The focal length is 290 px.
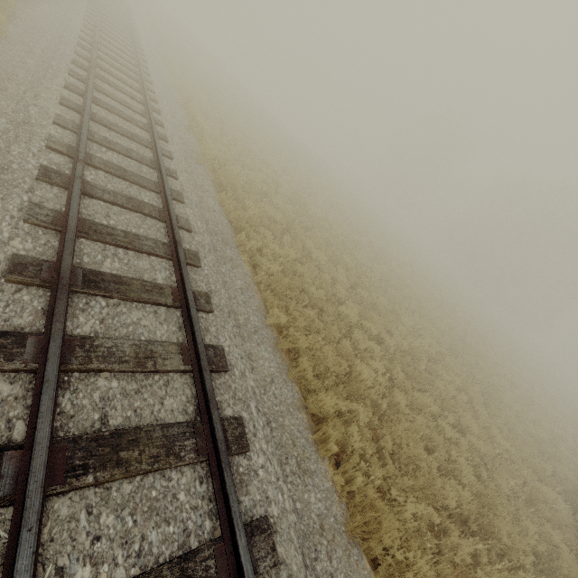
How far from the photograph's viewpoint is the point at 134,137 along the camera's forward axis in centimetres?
728

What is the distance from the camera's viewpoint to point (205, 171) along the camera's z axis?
31.0ft

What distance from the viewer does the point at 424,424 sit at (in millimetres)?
7281

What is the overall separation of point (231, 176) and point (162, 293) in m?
7.11

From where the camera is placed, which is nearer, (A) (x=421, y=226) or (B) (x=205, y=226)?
(B) (x=205, y=226)

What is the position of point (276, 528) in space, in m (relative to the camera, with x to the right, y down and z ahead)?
(-0.13, 2.58, 3.11)

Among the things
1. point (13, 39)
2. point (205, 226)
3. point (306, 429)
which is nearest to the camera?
point (306, 429)

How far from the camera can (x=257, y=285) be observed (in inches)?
285

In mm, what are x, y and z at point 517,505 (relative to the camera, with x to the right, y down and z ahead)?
(6149, 5809, 7762)

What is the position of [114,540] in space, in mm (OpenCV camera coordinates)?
(-1385, 1994, 2291)

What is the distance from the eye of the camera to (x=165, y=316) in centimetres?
412

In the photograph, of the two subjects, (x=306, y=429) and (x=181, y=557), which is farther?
(x=306, y=429)

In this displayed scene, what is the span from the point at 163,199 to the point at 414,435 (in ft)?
24.1

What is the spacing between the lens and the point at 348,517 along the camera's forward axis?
3.91 metres

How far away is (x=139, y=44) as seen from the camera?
15.4 m

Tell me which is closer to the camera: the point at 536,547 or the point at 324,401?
the point at 324,401

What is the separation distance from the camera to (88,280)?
3676mm

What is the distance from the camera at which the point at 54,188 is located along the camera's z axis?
14.7ft

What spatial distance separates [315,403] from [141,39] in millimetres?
22171

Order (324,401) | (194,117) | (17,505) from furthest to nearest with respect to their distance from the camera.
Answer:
(194,117)
(324,401)
(17,505)
